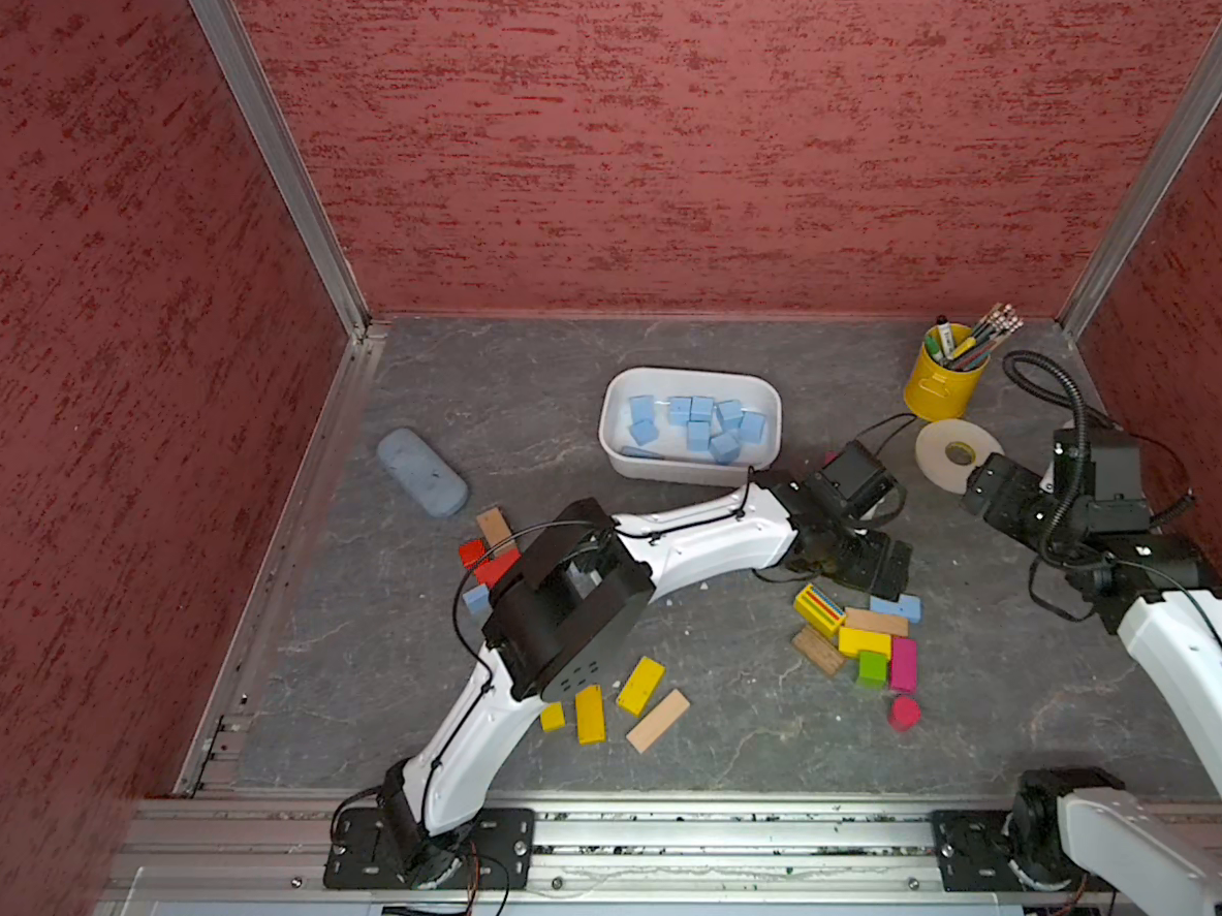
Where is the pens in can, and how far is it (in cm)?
(999, 324), 99.5 cm
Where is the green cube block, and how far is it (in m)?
(872, 665), 0.851 m
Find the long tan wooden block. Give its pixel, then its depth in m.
(662, 719), 0.829 m
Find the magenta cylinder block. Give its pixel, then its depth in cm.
(904, 714), 82.8 cm
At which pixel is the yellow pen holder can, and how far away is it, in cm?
(944, 378), 103.1 cm
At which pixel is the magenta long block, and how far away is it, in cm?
(903, 652), 88.1 cm
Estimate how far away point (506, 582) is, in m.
0.569
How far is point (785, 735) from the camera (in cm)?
83.3
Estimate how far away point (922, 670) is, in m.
0.879
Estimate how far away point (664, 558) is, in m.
0.559
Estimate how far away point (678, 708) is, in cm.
83.4
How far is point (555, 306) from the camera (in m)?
1.247
